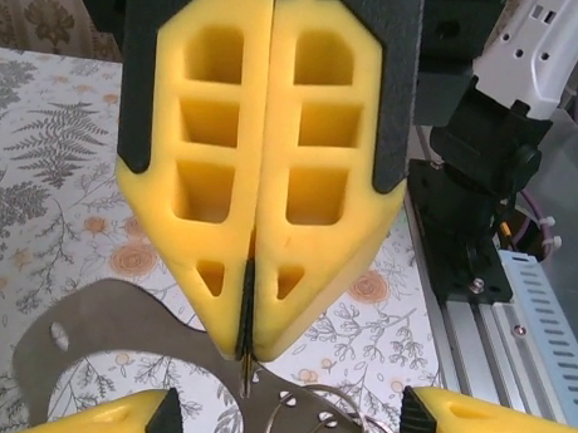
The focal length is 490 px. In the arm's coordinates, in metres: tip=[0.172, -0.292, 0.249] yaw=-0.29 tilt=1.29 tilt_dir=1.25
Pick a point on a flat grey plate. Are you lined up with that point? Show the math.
Flat grey plate: pixel (84, 331)
Going straight down, the gripper lands: below the picture
Gap right in the picture ≈ -0.130 m
Gap up in the picture ≈ 0.173 m
Picture right, in the arm's axes = (cos(yaw), sin(yaw)) = (cos(-0.29), sin(-0.29)) = (0.958, -0.286)
Picture up, in the arm's axes = (-sin(yaw), cos(yaw)) = (0.286, 0.958)
Move = gap right × picture right + gap up × picture up = -0.130 × (0.958, -0.286) + 0.173 × (0.286, 0.958) = (-0.075, 0.203) m
New position = tip + move = (0.172, -0.292) + (-0.075, 0.203) = (0.097, -0.089) m
Distance to move = √((-0.075)² + 0.203²) = 0.216 m
Lined up (within 0.02 m)? 0.216 ≥ 0.02, so no
